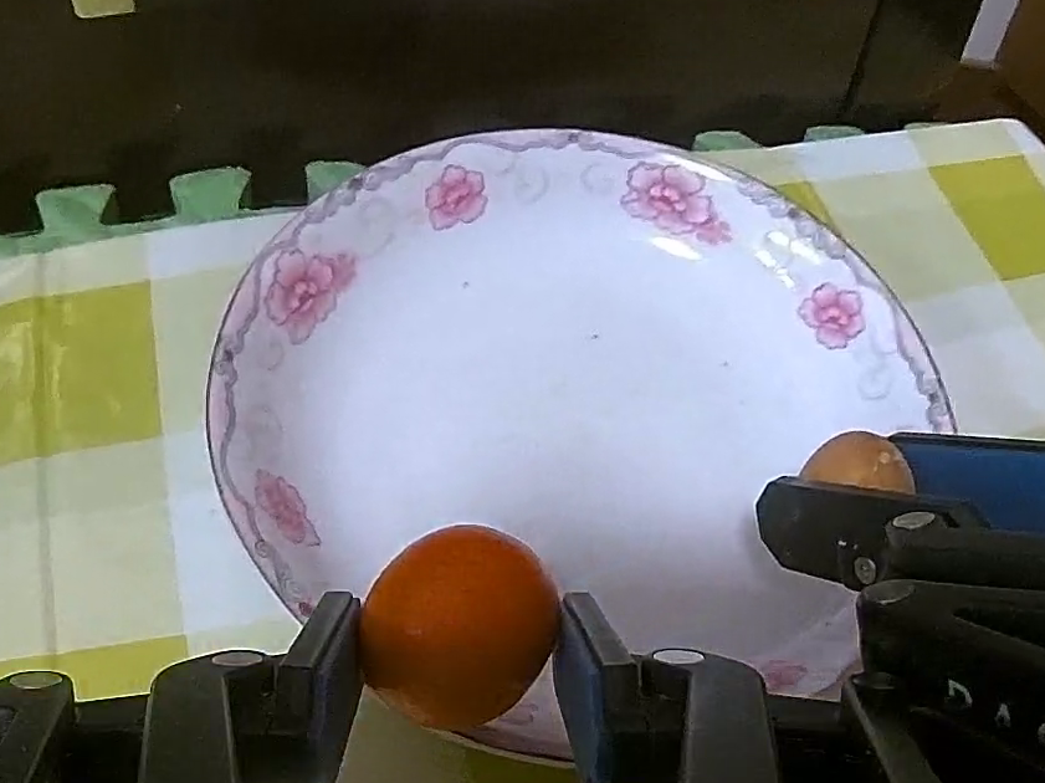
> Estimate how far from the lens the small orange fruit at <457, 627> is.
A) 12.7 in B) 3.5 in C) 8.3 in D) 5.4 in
D) 5.4 in
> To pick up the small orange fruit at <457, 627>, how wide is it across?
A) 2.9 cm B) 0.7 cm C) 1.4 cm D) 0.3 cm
A) 2.9 cm
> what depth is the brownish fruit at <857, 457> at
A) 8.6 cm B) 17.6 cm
B) 17.6 cm
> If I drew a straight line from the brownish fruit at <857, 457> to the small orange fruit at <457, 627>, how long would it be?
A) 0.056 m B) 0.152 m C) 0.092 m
C) 0.092 m
